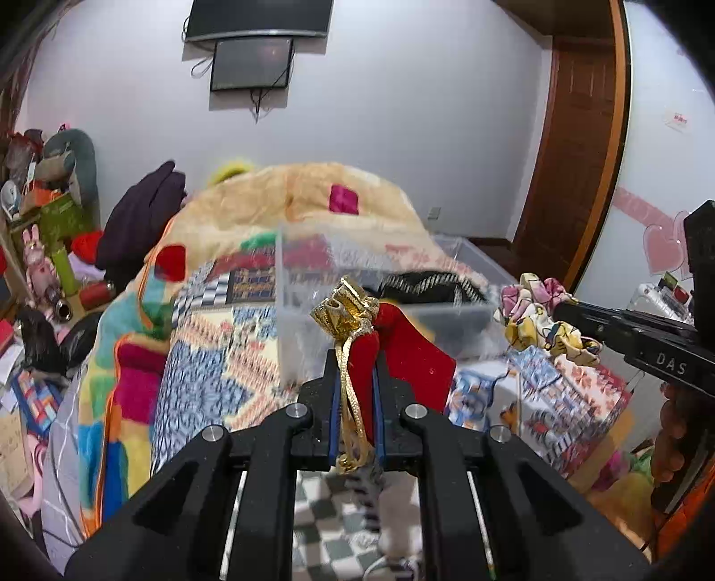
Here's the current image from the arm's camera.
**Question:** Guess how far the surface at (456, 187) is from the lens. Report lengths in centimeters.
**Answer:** 175.3

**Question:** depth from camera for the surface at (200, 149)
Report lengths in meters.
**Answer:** 1.134

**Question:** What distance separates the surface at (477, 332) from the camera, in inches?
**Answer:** 9.4

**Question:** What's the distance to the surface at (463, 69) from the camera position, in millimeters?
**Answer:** 1245

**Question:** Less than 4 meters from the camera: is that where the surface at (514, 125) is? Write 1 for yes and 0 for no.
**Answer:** 1

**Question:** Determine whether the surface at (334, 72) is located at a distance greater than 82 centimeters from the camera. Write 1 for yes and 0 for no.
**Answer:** 1

